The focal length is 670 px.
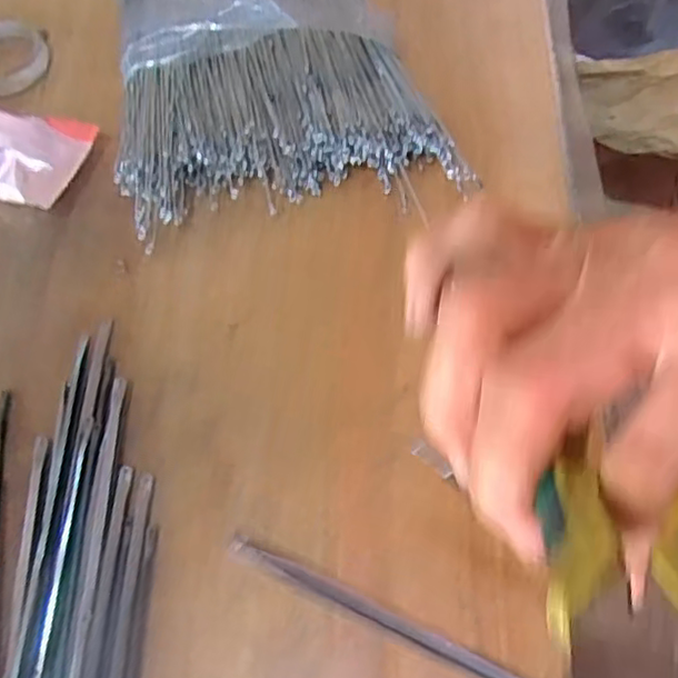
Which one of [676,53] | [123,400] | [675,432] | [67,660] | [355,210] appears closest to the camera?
[675,432]

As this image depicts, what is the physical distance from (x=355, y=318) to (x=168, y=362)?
81 mm

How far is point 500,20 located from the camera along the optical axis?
0.367 metres

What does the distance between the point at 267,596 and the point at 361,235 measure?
0.161m

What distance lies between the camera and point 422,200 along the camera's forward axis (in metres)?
0.317

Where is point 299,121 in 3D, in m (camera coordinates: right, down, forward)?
(-0.018, -0.105, 0.330)

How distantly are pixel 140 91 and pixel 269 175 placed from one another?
0.246ft

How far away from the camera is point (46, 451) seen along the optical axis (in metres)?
0.275

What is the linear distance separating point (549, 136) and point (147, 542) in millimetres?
260

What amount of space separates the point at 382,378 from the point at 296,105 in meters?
0.146

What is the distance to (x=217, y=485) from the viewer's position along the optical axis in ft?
0.849

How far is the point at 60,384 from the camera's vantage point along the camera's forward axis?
28.7 centimetres

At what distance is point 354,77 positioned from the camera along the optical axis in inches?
13.30

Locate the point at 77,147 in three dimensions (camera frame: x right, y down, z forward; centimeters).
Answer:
(-12.5, -9.2, 33.6)

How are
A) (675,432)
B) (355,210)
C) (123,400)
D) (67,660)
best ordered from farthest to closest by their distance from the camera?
1. (355,210)
2. (123,400)
3. (67,660)
4. (675,432)

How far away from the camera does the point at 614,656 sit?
4.51 inches

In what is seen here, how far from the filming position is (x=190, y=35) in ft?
1.079

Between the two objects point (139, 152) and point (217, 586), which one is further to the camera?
point (139, 152)

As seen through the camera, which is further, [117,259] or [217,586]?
[117,259]

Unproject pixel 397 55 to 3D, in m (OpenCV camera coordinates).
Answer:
(0.030, -0.142, 0.340)

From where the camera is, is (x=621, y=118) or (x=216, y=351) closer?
(x=216, y=351)

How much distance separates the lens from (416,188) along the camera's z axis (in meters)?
0.320

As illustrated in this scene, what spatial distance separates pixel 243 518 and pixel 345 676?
6.6 cm
